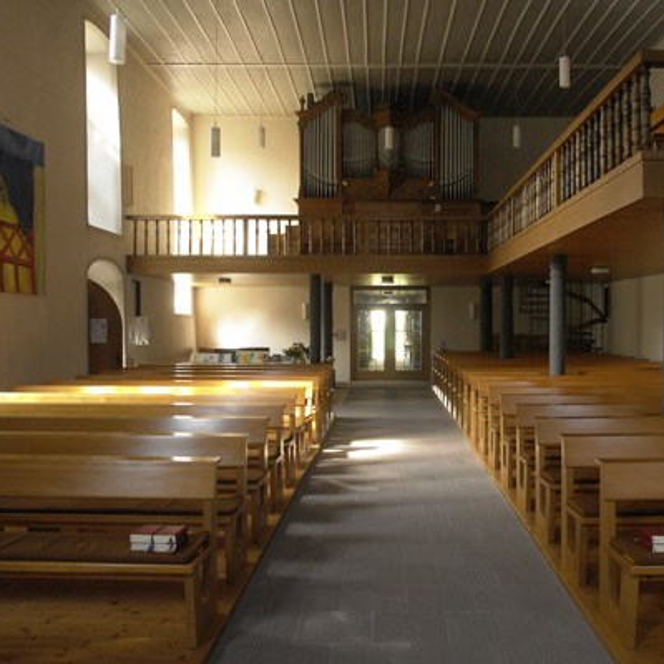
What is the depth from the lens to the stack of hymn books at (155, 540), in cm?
292.2
